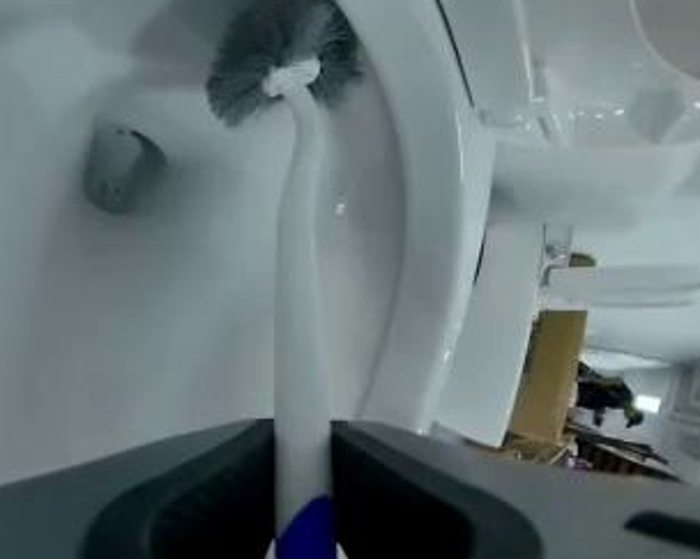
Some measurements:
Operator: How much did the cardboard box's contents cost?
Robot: I can't tell from the photo.
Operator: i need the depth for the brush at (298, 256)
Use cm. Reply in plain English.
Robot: Maybe 11.6 centimeters.
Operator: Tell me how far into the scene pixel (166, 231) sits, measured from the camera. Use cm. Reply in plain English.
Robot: I'd say 26.3 centimeters.
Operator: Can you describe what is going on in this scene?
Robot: A gripper with dark fingers holds a long-handled brush inside a white toilet bowl. The raised rim and seat are to the right of the bowl. Further right, the background shows a cardboard box and some clutter.
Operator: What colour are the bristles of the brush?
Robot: Dark grey
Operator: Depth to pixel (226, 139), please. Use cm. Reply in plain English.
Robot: Pixel (226, 139) sits about 25.8 centimeters away.
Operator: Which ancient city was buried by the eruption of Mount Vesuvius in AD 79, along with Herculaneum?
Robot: Pompeii
